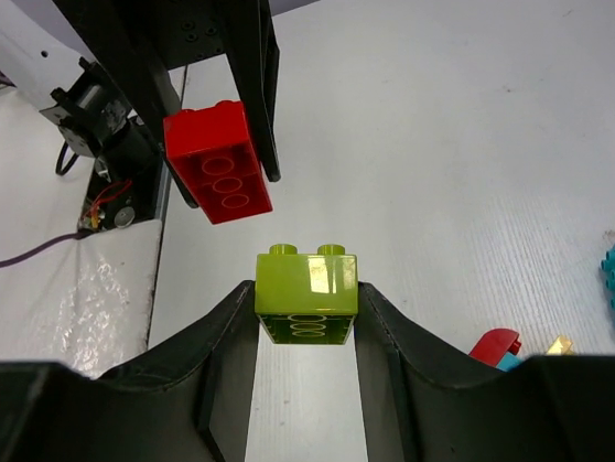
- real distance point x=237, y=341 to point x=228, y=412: 1.7cm
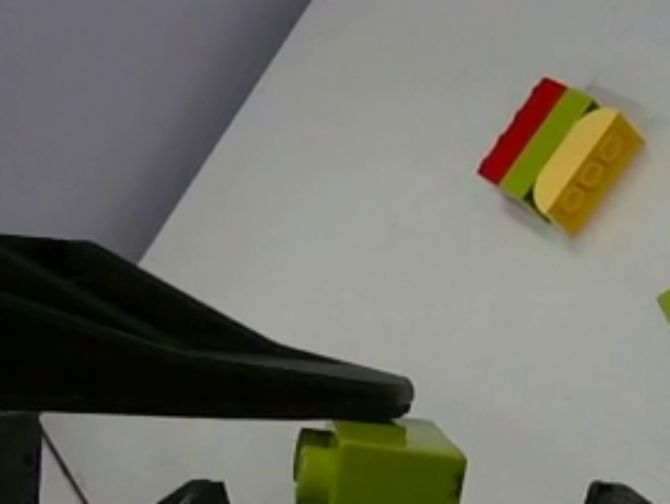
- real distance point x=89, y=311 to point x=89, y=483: 57.9cm
